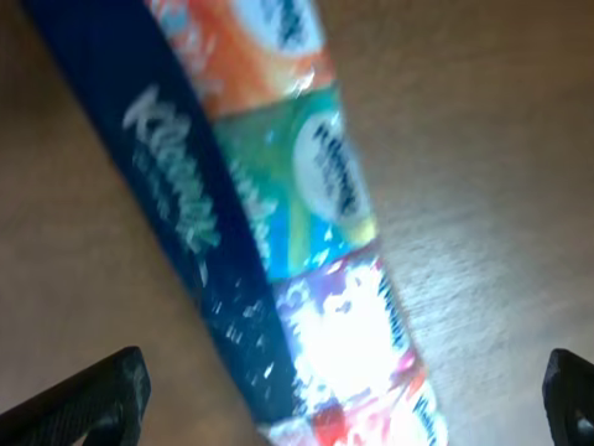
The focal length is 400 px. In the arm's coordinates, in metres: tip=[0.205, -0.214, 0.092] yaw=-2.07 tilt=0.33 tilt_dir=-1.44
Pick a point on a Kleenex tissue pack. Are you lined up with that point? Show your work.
Kleenex tissue pack: pixel (284, 248)
Spot straight below the gripper: (313, 300)
Gap right in the picture ≈ -0.009 m
Gap up in the picture ≈ 0.019 m
Picture right, in the arm's axes = (cos(yaw), sin(yaw)) = (cos(-2.07), sin(-2.07)) = (-0.479, -0.878)
Picture up, in the arm's axes = (-sin(yaw), cos(yaw)) = (0.878, -0.479)
Move = gap right × picture right + gap up × picture up = -0.009 × (-0.479, -0.878) + 0.019 × (0.878, -0.479) = (0.021, -0.001) m
Goal = tip + move = (0.205, -0.214) + (0.021, -0.001) = (0.226, -0.215) m
Distance to move = √(0.021² + (-0.001)²) = 0.021 m
Lined up (within 0.02 m)? 0.021 ≥ 0.02, so no
